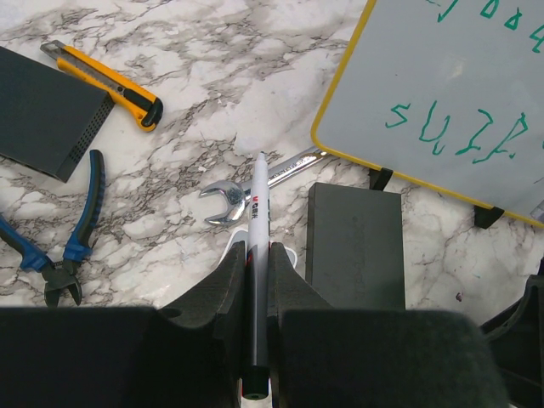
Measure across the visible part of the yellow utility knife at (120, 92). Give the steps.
Actual span ≈ 14.4 cm
Edges: (51, 42), (159, 120)
Span in the image = √((159 − 51)² + (120 − 42)²) = 133 px
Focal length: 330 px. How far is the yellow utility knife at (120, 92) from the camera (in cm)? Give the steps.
Depth = focal length × actual span ÷ span in the image = 330 × 14.4 ÷ 133 = 35.7 cm
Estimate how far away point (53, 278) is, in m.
0.289
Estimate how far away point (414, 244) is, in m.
0.383
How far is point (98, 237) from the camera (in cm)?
32.1
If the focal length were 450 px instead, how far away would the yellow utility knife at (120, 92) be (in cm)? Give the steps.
Depth = focal length × actual span ÷ span in the image = 450 × 14.4 ÷ 133 = 48.7 cm
